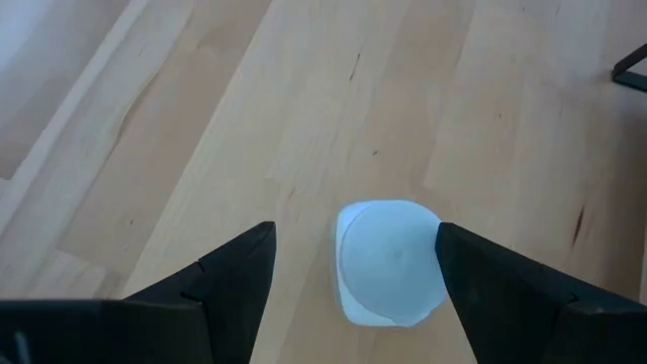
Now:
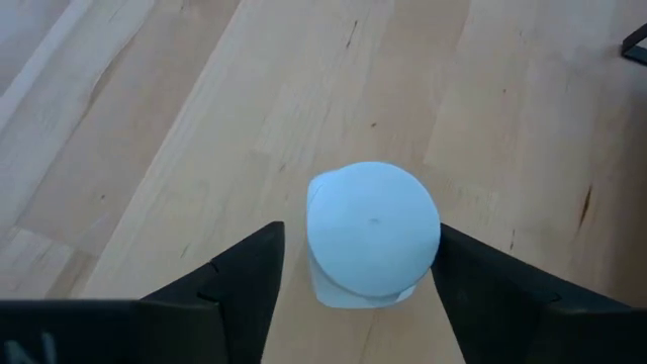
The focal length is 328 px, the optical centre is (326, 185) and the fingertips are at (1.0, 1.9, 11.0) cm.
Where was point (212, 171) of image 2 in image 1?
[229, 196]
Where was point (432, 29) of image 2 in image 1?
[430, 59]
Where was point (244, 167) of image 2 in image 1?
[258, 192]
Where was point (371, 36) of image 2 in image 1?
[373, 68]
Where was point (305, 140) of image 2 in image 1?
[313, 167]
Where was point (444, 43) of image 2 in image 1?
[442, 72]
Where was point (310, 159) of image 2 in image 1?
[318, 184]
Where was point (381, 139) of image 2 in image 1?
[382, 165]
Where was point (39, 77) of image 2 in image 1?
[76, 111]
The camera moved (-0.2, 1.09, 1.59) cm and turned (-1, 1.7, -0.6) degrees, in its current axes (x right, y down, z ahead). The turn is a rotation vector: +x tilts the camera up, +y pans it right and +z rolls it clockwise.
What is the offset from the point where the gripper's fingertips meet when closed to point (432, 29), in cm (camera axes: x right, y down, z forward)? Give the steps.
Same point in image 1: (430, 59)
Lens distortion: small
With the camera's turn undone = (430, 59) rotated by (1, -1.7, 0.6) degrees = (421, 55)
Parallax in y = 55 - 29 = 26 px
Pixels from centre = 55 - 185 = -130 px
Depth = (focal length * move down - pixels from centre * move ahead) / parallax = (328 * 1.09 - (-130) * 1.59) / 26 = (357.52 - (-206.7)) / 26 = 564.22 / 26 = 21.7 cm
Right of the camera = (x - centre x) * depth / focal length = (432 - 326) * 21.7 / 328 = 7.0 cm
Down from the camera = (y - centre y) * depth / focal length = (29 - 185) * 21.7 / 328 = -10.3 cm
Offset = (right, down, depth) - fingertips = (7.0, -10.3, 21.7) - (1.0, 1.9, 11.0) = (6.0, -12.2, 10.7) cm
If I closed now, would that point be between the fingertips? no
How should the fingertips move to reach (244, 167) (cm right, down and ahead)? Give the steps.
Same point in image 1: (258, 192)
Lens distortion: small
With the camera's turn undone = (258, 192) rotated by (1, -1.7, 0.6) degrees = (248, 186)
Parallax in y = 186 - 167 = 19 px
Pixels from centre = 186 - 185 = 1 px
Depth = (focal length * move down - pixels from centre * move ahead) / parallax = (328 * 1.09 - 1 * 1.59) / 19 = (357.52 - 1.59) / 19 = 355.93 / 19 = 18.7 cm
Right of the camera = (x - centre x) * depth / focal length = (244 - 326) * 18.7 / 328 = -4.7 cm
Down from the camera = (y - centre y) * depth / focal length = (167 - 185) * 18.7 / 328 = -1.0 cm
Offset = (right, down, depth) - fingertips = (-4.7, -1.0, 18.7) - (1.0, 1.9, 11.0) = (-5.7, -2.9, 7.7) cm
If I closed now, would that point be between the fingertips? no
